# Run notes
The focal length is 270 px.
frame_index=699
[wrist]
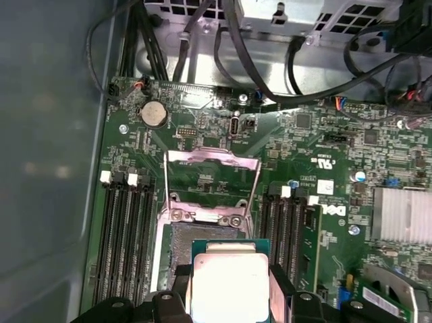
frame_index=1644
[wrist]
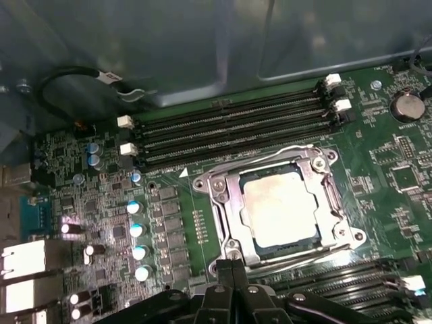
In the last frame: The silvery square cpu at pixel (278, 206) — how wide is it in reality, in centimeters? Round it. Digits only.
5
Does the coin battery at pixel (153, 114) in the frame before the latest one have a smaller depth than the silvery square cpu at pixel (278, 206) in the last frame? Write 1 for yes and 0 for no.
0
